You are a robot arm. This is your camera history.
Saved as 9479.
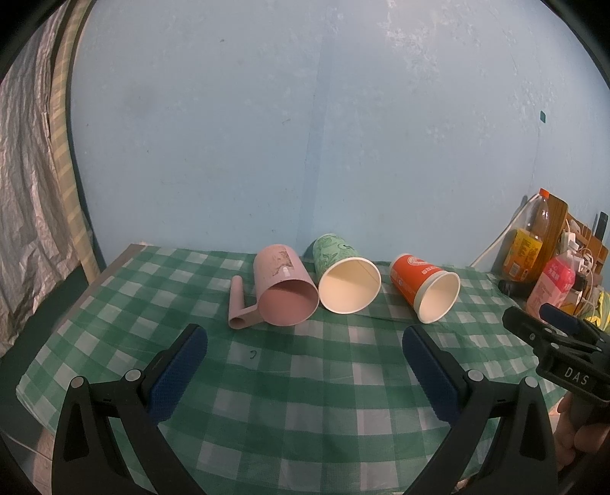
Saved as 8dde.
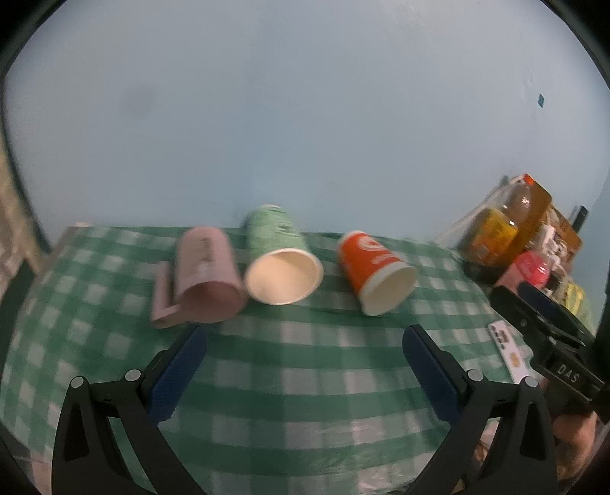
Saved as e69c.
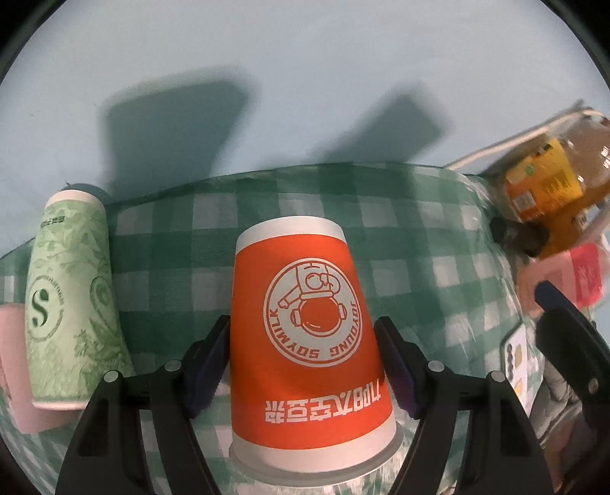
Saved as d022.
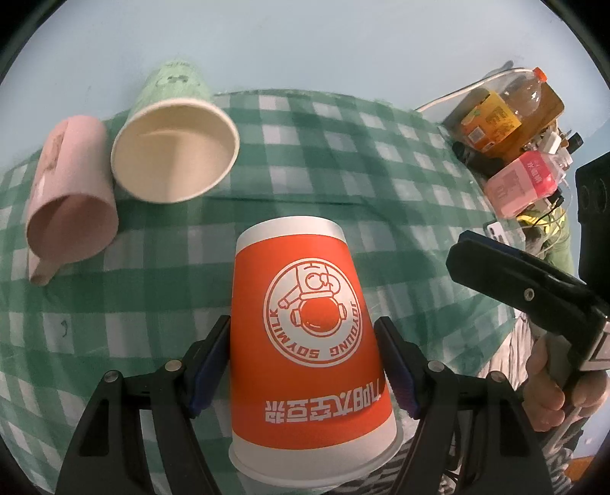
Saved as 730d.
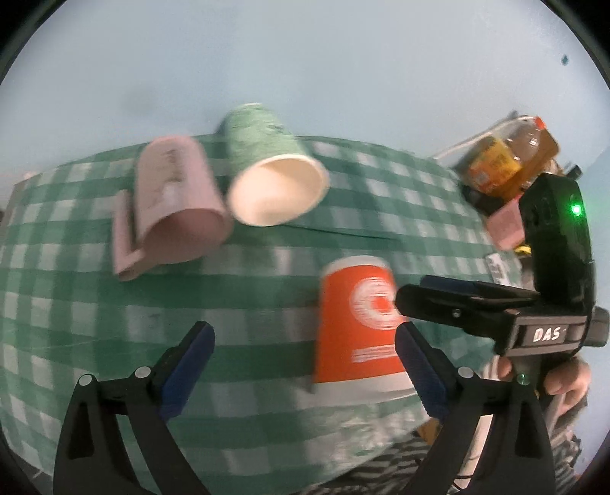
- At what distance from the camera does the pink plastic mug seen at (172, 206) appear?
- From where the picture was taken, the pink plastic mug seen at (172, 206) is about 0.132 m away.
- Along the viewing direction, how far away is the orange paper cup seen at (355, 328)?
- The orange paper cup seen at (355, 328) is at a depth of 0.147 m.
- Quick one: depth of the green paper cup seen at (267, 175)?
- The green paper cup seen at (267, 175) sits 0.233 m from the camera.
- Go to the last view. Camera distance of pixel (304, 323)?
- From the lens, pixel (304, 323) is about 0.202 m away.
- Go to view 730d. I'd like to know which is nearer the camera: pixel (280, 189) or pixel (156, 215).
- Between pixel (280, 189) and pixel (156, 215), the one that comes first in depth is pixel (156, 215).
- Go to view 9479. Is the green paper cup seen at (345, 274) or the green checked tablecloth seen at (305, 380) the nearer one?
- Of the green checked tablecloth seen at (305, 380) and the green paper cup seen at (345, 274), the one nearer the lens is the green checked tablecloth.
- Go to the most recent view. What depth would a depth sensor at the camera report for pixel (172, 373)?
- The depth of pixel (172, 373) is 0.069 m.
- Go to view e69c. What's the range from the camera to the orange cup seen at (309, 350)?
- The distance from the camera to the orange cup seen at (309, 350) is 0.076 m.
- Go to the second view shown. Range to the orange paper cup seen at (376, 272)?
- The orange paper cup seen at (376, 272) has a depth from the camera of 0.275 m.
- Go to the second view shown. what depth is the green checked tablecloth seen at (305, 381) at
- The camera is separated from the green checked tablecloth seen at (305, 381) by 0.223 m.
